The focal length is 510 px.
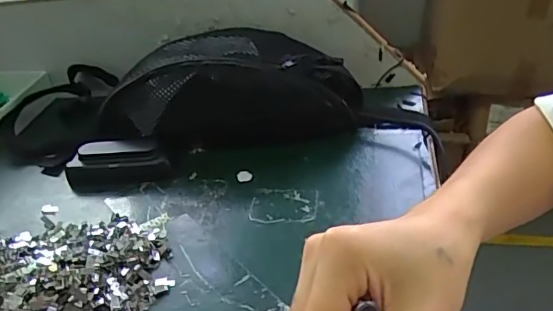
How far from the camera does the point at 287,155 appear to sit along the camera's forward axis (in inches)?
20.16

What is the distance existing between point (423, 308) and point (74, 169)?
38.0cm

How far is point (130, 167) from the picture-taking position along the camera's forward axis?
48.7cm

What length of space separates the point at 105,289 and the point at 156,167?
0.515 feet

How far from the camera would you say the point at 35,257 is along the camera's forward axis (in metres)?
0.371

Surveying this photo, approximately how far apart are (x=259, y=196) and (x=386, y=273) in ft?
0.748

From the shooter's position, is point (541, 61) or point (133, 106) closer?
point (133, 106)

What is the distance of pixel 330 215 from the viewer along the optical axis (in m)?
0.416

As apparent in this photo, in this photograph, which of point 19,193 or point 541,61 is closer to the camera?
point 19,193

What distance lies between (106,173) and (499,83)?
1.148m

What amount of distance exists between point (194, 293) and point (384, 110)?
283 millimetres

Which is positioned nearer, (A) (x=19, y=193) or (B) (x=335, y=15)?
(A) (x=19, y=193)

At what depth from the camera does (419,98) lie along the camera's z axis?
0.566 m

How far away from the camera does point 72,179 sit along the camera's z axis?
19.55 inches

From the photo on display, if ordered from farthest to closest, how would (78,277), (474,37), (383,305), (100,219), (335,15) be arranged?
(474,37) > (335,15) > (100,219) > (78,277) > (383,305)

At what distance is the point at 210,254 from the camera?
1.272ft

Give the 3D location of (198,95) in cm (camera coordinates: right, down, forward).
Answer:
(-7.6, -5.8, 49.1)

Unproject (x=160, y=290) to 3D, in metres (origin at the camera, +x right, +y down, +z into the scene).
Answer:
(-0.084, 0.098, 0.360)

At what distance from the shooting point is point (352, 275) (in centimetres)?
22.5

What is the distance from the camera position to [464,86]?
136.1cm

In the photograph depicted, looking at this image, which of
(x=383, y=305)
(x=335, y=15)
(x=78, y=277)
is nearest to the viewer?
(x=383, y=305)

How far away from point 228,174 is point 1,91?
16.24 inches

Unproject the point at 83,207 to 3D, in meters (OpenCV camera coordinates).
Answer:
(-0.178, 0.048, 0.458)
